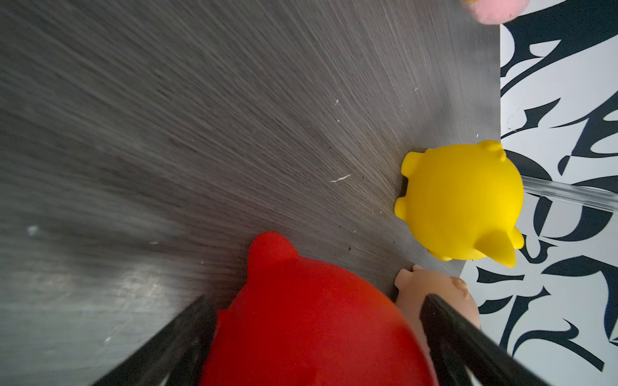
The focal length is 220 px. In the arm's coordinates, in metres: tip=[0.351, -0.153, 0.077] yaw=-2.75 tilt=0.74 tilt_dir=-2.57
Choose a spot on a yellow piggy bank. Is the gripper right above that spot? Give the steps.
Yellow piggy bank: at (460, 205)
Spot straight below the gripper: (254, 249)
Offset right in the image: about 0.165 m
Offset up in the image: about -0.002 m
Image right, in the arm's axes = (cos(yaw), sin(yaw)) = (cos(-2.75), sin(-2.75)) = (-0.924, -0.382)
Image up, in the arm's axes = (-sin(yaw), cos(yaw)) = (0.382, -0.924)
Move = offset right * image right + offset up * image up = 0.165 * (-0.924, -0.382) + (-0.002) * (0.382, -0.924) = (-0.153, -0.061) m
Goal = tip + move = (0.351, -0.153) + (-0.153, -0.061) = (0.198, -0.214) m
Length of the move = sqrt((-0.153)^2 + (-0.061)^2) = 0.165 m
Lined up (within 0.02 m)? 0.165 >= 0.02, so no
